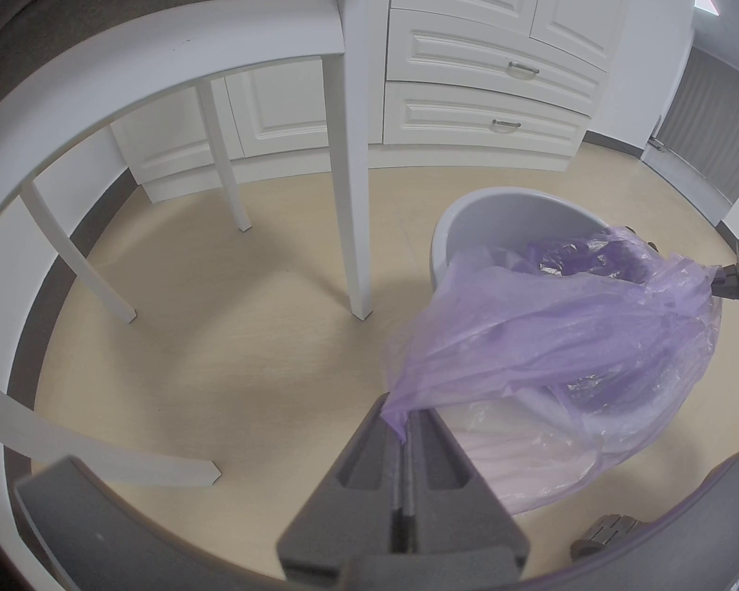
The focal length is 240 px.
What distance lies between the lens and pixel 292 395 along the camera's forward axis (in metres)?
0.333

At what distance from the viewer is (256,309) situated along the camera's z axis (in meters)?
0.417

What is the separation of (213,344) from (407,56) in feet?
2.442

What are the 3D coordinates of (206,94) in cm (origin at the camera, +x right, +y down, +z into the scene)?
(-29.0, -32.4, 28.6)

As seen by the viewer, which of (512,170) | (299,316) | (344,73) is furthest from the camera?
(512,170)

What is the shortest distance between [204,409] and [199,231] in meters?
0.444

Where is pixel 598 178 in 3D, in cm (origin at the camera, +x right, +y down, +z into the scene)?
(106.2, -53.1, 74.3)

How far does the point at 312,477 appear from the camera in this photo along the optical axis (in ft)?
0.887

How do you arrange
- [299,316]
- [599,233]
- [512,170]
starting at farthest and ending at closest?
1. [512,170]
2. [299,316]
3. [599,233]

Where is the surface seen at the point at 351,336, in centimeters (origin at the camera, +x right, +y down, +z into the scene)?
(-3.0, 6.5, 38.3)

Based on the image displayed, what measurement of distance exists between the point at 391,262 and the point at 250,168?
52.8cm

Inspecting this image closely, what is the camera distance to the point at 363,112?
0.156 m

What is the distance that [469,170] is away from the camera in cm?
69.8

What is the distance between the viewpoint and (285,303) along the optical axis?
423 millimetres

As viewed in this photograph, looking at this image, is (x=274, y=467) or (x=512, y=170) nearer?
(x=274, y=467)

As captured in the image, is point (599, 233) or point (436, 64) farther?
point (436, 64)

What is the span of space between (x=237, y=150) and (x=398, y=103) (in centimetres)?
46.2

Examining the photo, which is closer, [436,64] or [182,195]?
[436,64]

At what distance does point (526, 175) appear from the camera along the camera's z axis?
27.31 inches

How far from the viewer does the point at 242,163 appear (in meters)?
0.612

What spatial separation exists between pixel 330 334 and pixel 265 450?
19.5 cm

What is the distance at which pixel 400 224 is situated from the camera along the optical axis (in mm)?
537

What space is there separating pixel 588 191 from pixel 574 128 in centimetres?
25.5
